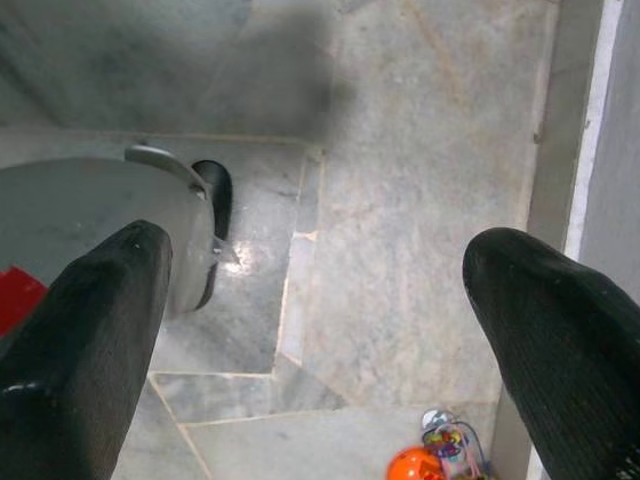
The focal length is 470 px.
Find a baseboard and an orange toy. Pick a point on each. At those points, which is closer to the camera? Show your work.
Baseboard: at (585, 118), depth ≈ 54.8 cm
Orange toy: at (415, 471), depth ≈ 66.0 cm
Comparison: 54.8 < 66.0
Answer: baseboard
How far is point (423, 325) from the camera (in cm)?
65.0
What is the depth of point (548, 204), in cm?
60.0
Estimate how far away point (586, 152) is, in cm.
54.8
